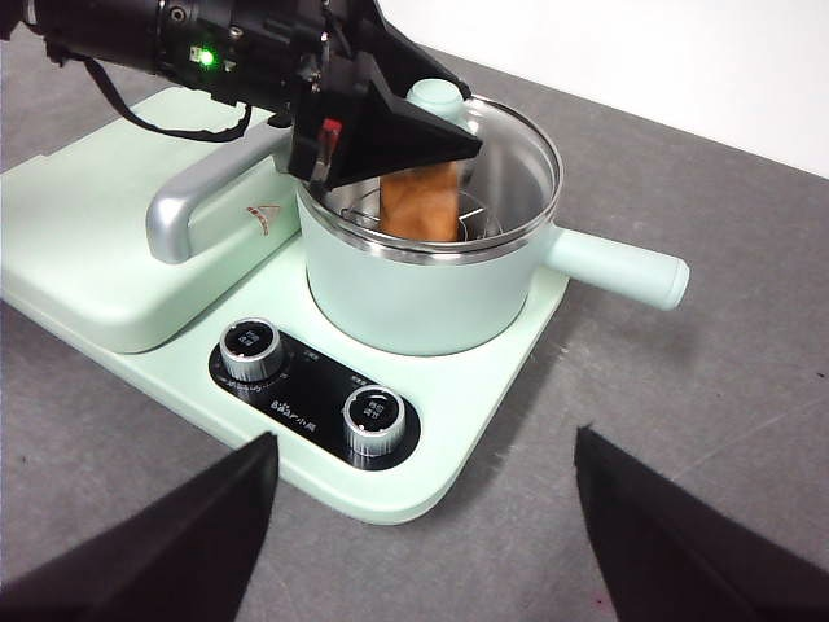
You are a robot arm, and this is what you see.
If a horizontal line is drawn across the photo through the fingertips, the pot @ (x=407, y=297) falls above it.
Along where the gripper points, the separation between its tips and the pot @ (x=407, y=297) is 0.194 m.
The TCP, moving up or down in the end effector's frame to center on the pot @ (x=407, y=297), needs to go 0.037 m down.
